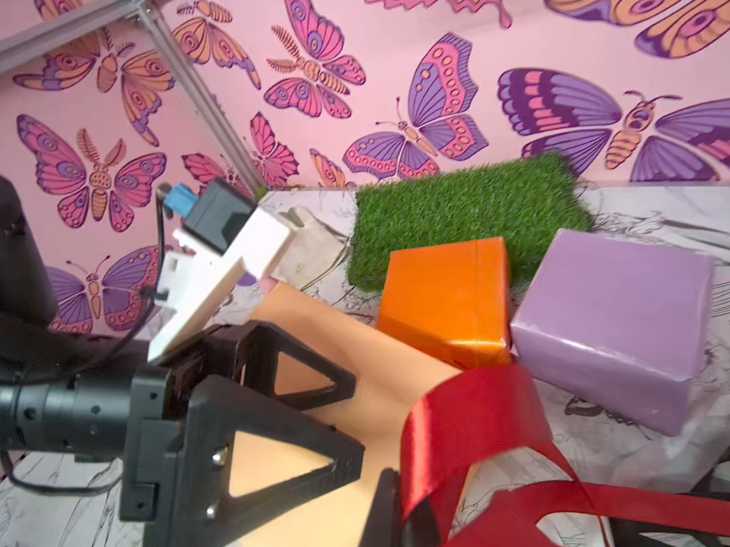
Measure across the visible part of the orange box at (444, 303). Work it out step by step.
Real span: about 13.3 cm
Endpoints: (380, 305), (508, 302)
Span in the image = sqrt((508 - 380)^2 + (305 - 302)^2) = 128 px
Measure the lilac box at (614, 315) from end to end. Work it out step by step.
Real span: about 14.4 cm
Endpoints: (588, 401), (637, 243)
Span in the image = sqrt((637 - 588)^2 + (401 - 243)^2) = 165 px
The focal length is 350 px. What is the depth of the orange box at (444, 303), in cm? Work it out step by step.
Distance = focal length * real span / span in the image = 350 * 13.3 / 128 = 36.4 cm
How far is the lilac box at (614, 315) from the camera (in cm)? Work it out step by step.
Distance = focal length * real span / span in the image = 350 * 14.4 / 165 = 30.5 cm
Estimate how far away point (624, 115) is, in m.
0.459
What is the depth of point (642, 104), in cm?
44.4
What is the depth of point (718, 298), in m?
0.350
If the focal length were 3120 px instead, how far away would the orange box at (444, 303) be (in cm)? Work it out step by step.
Distance = focal length * real span / span in the image = 3120 * 13.3 / 128 = 324.2 cm
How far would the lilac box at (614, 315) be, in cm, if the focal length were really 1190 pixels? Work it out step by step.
Distance = focal length * real span / span in the image = 1190 * 14.4 / 165 = 103.9 cm
